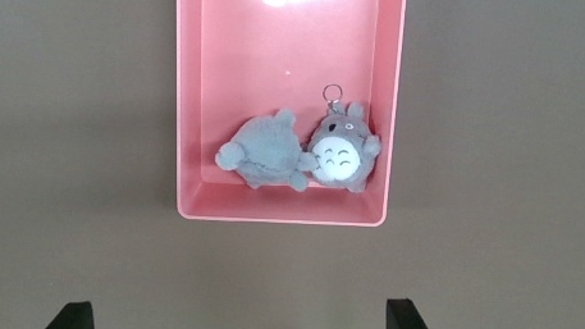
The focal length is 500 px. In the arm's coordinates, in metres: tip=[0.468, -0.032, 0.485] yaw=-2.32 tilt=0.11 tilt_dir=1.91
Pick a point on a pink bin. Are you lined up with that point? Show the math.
Pink bin: at (190, 76)
Spot straight below the gripper: (279, 95)
Offset right in the picture ≈ -0.104 m
Offset up in the picture ≈ 0.032 m
Picture right, in the arm's axes = (cos(yaw), sin(yaw)) = (cos(-2.32), sin(-2.32)) = (-0.681, -0.732)
Picture up, in the arm's axes = (-sin(yaw), cos(yaw)) = (0.732, -0.681)
Move = offset right × picture right + offset up × picture up = -0.104 × (-0.681, -0.732) + 0.032 × (0.732, -0.681) = (0.094, 0.054) m
Goal = tip + move = (0.468, -0.032) + (0.094, 0.054) = (0.562, 0.022) m
Distance to move = √(0.094² + 0.054²) = 0.108 m
Lined up (within 0.02 m)? 0.108 ≥ 0.02, so no
